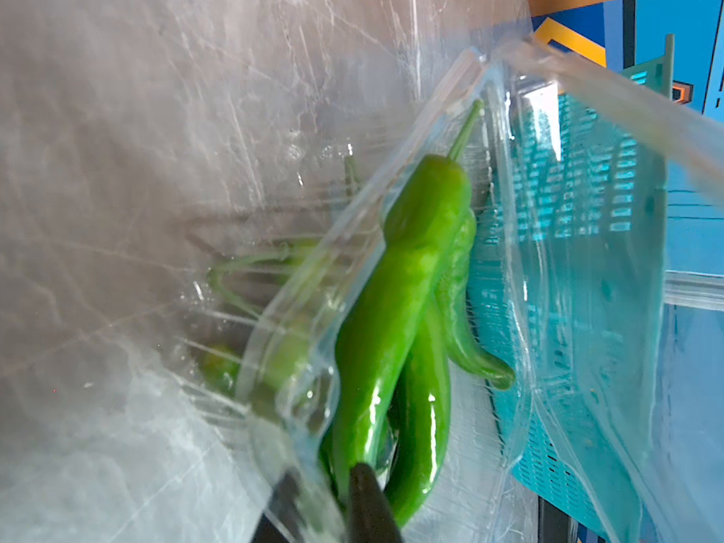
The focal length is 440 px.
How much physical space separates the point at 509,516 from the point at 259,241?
18.67 inches

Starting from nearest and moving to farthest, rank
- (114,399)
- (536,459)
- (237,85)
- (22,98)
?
(22,98) → (114,399) → (237,85) → (536,459)

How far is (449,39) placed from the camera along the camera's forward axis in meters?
0.253

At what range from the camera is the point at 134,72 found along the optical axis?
0.320 feet

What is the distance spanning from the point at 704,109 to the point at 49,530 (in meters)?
0.635

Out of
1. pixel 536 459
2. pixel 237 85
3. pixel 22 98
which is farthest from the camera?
pixel 536 459

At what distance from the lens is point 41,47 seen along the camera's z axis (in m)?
0.081

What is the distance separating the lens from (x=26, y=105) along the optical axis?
0.080 m

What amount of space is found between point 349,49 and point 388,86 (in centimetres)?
3.3

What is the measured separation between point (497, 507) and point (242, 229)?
1.388 ft

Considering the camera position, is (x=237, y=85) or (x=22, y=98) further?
(x=237, y=85)

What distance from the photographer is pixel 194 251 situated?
4.65 inches

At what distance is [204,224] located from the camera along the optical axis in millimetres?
120

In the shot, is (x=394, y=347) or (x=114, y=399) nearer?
(x=114, y=399)

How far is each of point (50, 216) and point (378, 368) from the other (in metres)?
0.085

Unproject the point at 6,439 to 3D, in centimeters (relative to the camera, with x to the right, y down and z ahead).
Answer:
(-7.0, 3.1, 8.5)

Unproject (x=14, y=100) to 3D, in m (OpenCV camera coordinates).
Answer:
(-0.067, -0.031, 0.079)

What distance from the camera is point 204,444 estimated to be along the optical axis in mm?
129

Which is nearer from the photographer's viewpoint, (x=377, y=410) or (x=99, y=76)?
(x=99, y=76)

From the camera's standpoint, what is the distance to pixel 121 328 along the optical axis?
4.04 inches

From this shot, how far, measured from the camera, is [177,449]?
0.121m

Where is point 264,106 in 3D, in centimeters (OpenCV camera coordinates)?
(-3.1, -4.9, 13.4)

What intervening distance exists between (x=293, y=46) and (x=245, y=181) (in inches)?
1.88
